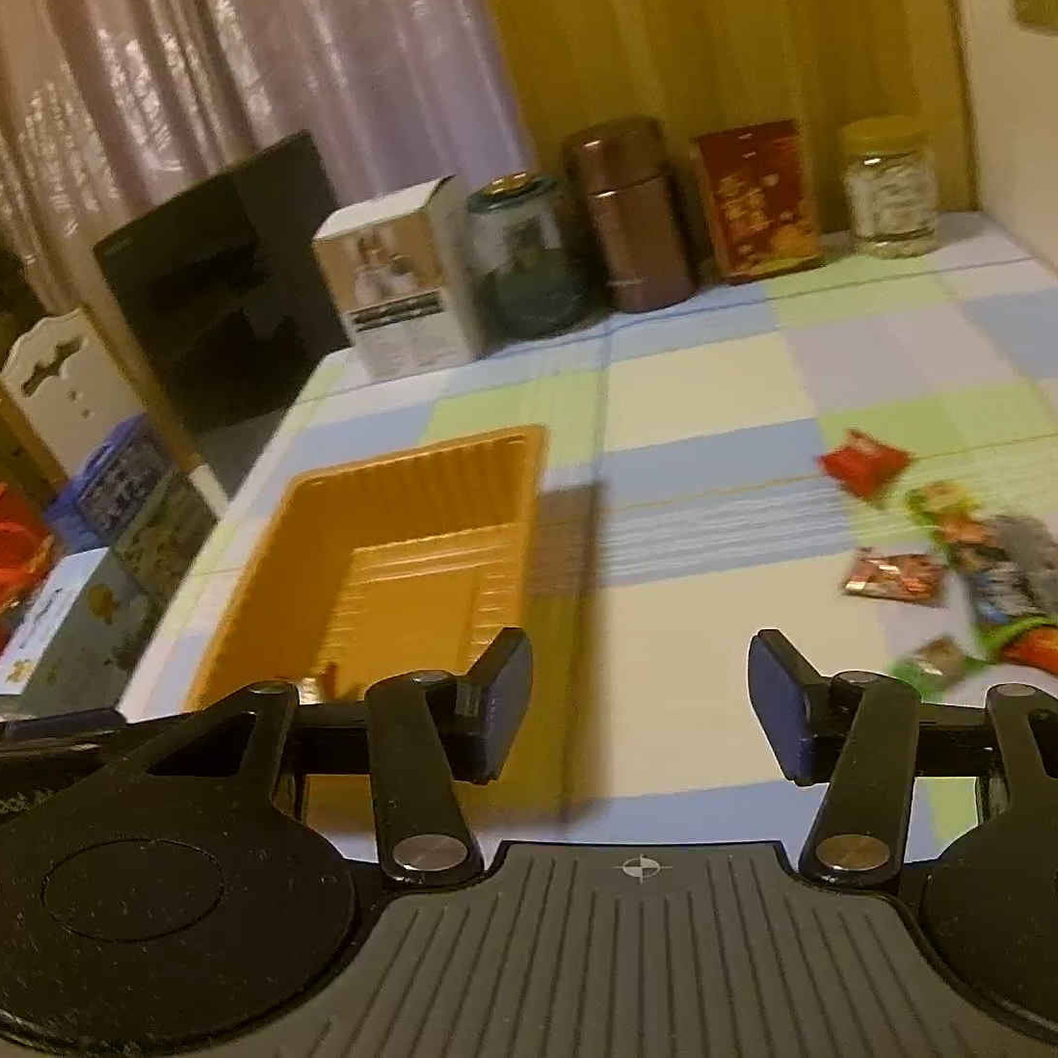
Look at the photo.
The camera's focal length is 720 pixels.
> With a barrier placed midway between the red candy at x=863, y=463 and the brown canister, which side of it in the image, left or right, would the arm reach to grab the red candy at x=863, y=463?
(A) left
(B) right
B
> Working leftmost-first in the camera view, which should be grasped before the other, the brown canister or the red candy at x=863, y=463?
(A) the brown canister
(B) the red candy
A
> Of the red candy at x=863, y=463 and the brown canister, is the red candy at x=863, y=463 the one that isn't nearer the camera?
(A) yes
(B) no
B
